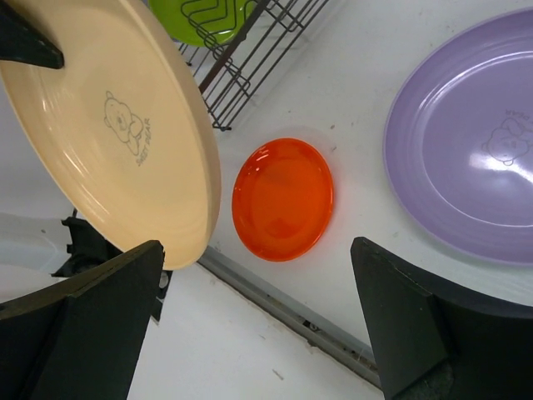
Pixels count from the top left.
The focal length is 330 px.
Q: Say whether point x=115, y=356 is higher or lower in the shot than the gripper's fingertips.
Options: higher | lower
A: lower
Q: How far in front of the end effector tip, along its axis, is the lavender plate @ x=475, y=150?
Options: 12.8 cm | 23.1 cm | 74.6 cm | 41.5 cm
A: 12.8 cm
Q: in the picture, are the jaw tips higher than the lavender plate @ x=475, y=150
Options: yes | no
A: no
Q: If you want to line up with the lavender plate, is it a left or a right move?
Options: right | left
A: right
